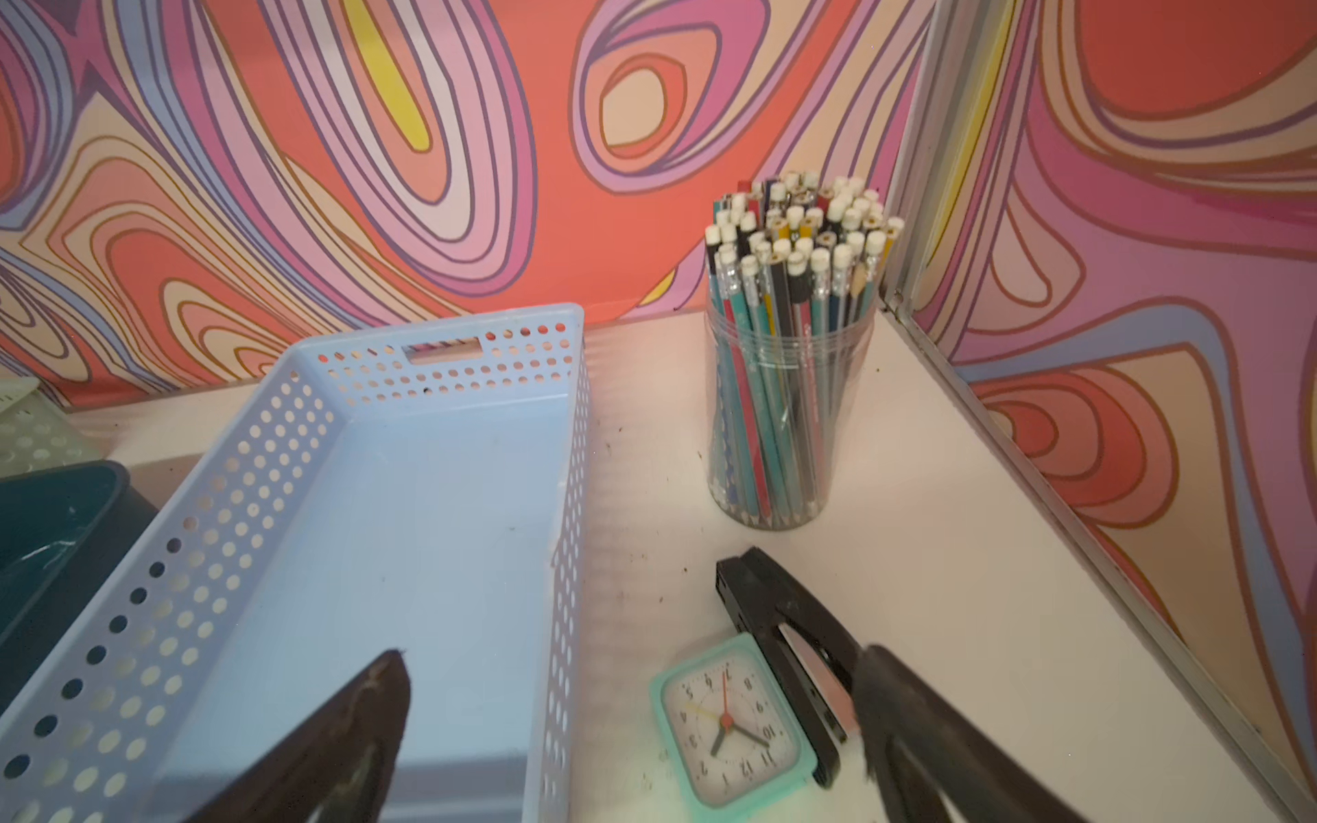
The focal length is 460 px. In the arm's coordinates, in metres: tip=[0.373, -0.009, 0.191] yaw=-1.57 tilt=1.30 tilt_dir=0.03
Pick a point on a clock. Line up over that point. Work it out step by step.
Clock: at (728, 719)
Where the gripper would land: below the picture
Gap right in the picture: about 0.027 m
Gap up in the picture: about 0.034 m
Picture right, in the arm's axes = (cos(yaw), sin(yaw)) = (cos(-1.57), sin(-1.57)) = (0.001, -1.000)
Picture up, in the arm's axes = (-sin(yaw), cos(yaw)) = (1.000, 0.001)
Move = gap right * picture right + gap up * picture up = 0.027 * (0.001, -1.000) + 0.034 * (1.000, 0.001) = (0.034, -0.027) m
New position = tip + move = (0.373, -0.009) + (0.034, -0.027) = (0.407, -0.036) m
Length of the move = sqrt(0.034^2 + (-0.027)^2) = 0.043 m
Already lined up (within 0.02 m)? 0.043 >= 0.02, so no
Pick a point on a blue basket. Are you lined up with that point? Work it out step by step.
Blue basket: at (213, 542)
Where the gripper would land: below the picture
Gap right in the picture: about -0.294 m
Gap up in the picture: about 0.128 m
Picture right, in the arm's axes = (cos(yaw), sin(yaw)) = (cos(-1.57), sin(-1.57)) = (0.001, -1.000)
Picture up, in the arm's axes = (-sin(yaw), cos(yaw)) = (1.000, 0.001)
Move = gap right * picture right + gap up * picture up = -0.294 * (0.001, -1.000) + 0.128 * (1.000, 0.001) = (0.128, 0.294) m
New position = tip + move = (0.373, -0.009) + (0.128, 0.294) = (0.501, 0.285) m
Length of the move = sqrt(0.128^2 + 0.294^2) = 0.321 m
Lined up (within 0.02 m)? 0.321 >= 0.02, so no
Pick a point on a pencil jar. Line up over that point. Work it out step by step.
Pencil jar: at (784, 398)
Where the gripper would land: below the picture
Gap right in the picture: about 0.067 m
Gap up in the picture: about 0.142 m
Picture right, in the arm's axes = (cos(yaw), sin(yaw)) = (cos(-1.57), sin(-1.57)) = (0.001, -1.000)
Picture up, in the arm's axes = (-sin(yaw), cos(yaw)) = (1.000, 0.001)
Move = gap right * picture right + gap up * picture up = 0.067 * (0.001, -1.000) + 0.142 * (1.000, 0.001) = (0.142, -0.067) m
New position = tip + move = (0.373, -0.009) + (0.142, -0.067) = (0.515, -0.076) m
Length of the move = sqrt(0.142^2 + (-0.067)^2) = 0.157 m
Already lined up (within 0.02 m)? 0.157 >= 0.02, so no
